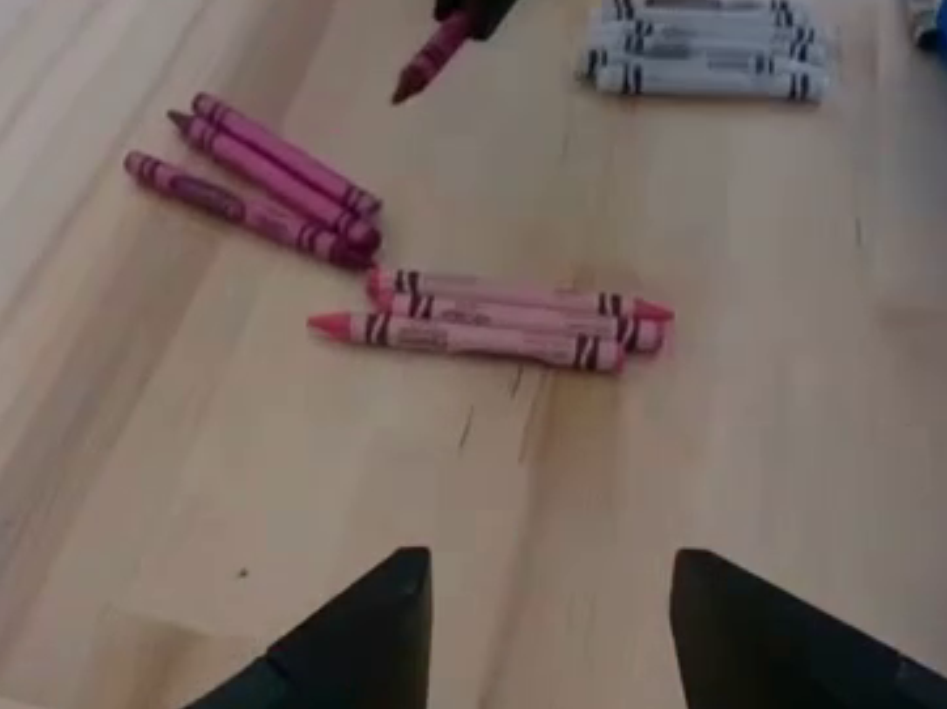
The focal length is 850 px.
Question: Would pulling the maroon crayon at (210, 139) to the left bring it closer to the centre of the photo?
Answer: No.

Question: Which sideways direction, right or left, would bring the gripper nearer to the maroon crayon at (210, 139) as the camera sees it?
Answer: Left.

